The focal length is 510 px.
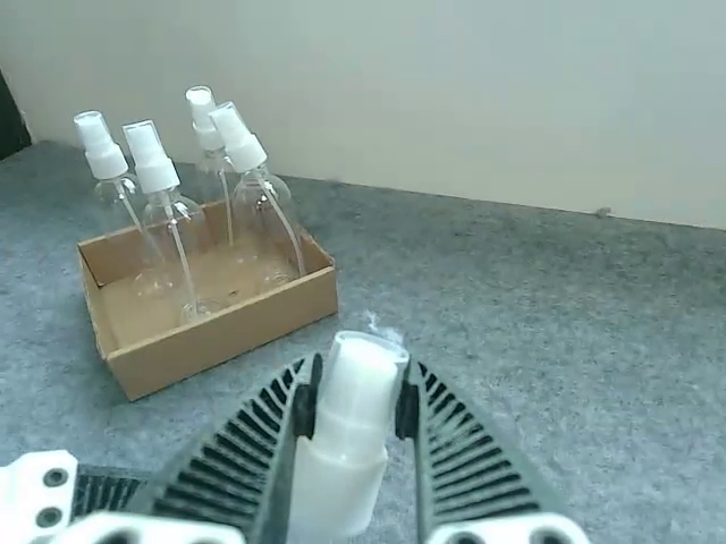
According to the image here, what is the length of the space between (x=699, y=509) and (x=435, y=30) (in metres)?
0.38

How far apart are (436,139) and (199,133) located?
0.718 feet

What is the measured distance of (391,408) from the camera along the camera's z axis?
12.0 cm

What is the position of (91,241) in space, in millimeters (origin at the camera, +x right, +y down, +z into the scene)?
(-224, -24, 403)

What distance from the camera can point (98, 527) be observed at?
67 mm

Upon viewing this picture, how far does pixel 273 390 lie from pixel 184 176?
0.53 metres

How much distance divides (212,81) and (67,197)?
20.4 cm

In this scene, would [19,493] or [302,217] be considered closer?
[19,493]

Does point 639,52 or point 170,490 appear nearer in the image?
point 170,490

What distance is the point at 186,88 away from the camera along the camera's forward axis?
0.55 meters

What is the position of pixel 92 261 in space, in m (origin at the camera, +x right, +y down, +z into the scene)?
(-0.226, -0.009, 0.409)

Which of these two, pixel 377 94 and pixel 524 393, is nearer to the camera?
pixel 524 393

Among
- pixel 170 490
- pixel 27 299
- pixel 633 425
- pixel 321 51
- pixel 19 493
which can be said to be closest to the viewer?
pixel 170 490

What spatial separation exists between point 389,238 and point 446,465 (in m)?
0.37

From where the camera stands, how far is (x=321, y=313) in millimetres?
368

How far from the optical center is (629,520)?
9.77 inches

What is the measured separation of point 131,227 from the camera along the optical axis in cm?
37.4

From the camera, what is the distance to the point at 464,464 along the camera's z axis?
90mm

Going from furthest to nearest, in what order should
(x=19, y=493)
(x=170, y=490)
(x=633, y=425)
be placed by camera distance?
(x=633, y=425) → (x=19, y=493) → (x=170, y=490)

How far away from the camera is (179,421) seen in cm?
31.1

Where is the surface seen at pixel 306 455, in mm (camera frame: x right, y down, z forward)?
(-16, 42, 118)

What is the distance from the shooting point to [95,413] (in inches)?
12.57

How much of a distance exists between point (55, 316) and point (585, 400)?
0.39 meters
